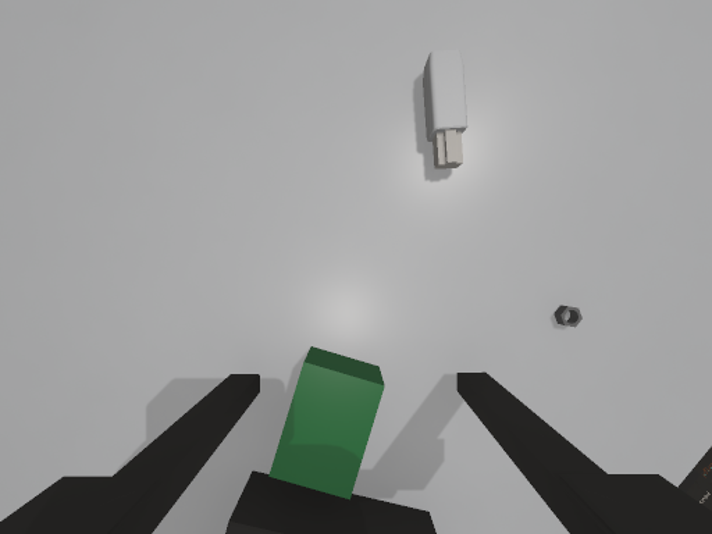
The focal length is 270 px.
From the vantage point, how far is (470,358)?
0.140m

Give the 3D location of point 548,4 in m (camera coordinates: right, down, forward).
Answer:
(0.098, -0.133, 0.140)

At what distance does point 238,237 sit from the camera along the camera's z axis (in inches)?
5.39

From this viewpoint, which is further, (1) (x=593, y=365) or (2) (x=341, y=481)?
(1) (x=593, y=365)

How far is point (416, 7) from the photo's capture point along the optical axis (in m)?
0.138

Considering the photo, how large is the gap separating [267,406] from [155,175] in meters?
0.128

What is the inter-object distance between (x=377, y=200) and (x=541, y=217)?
8.4 centimetres

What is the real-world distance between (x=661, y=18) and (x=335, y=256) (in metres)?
0.207

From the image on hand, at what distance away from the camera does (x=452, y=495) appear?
14.0cm

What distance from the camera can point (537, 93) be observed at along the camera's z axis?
140 mm

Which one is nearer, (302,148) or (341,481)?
(341,481)

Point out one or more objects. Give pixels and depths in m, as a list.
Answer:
- block [328, 423]: 0.116 m
- nut [573, 316]: 0.139 m
- plug [445, 106]: 0.124 m

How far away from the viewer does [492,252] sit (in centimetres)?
14.0

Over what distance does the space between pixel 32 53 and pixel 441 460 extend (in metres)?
0.286

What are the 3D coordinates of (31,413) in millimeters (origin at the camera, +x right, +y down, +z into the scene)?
(-160, 72, 135)

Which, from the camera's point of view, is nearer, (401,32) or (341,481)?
(341,481)

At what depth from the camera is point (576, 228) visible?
0.141 metres

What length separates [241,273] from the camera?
13.7 cm
